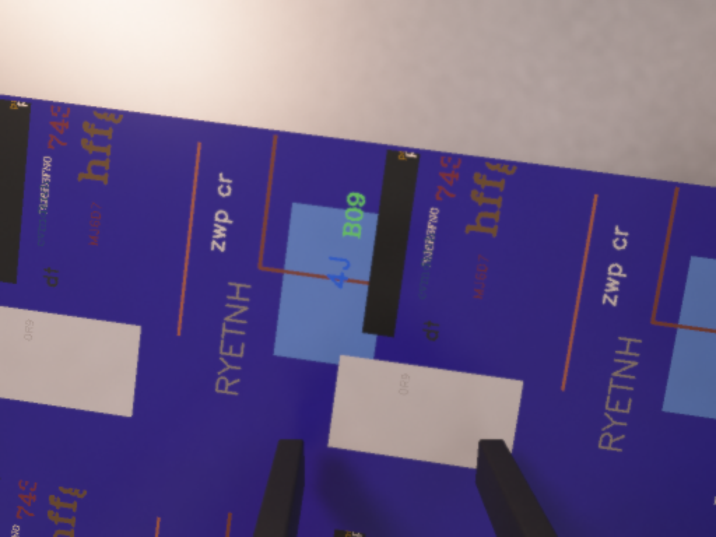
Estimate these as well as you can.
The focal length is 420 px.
From the book at (x=341, y=333) to the point at (x=2, y=146) it is 4.0 inches.
The z-distance from the camera to the book at (x=341, y=333) is 4.3 inches.
The camera is separated from the point at (x=2, y=146) by 4.3 inches.
The camera sees the point at (x=463, y=97) at a depth of 4.5 inches.
The point at (x=55, y=253) is at a depth of 4.4 inches.
As the crow flies, the point at (x=463, y=97) to the point at (x=55, y=253) is 4.6 inches.
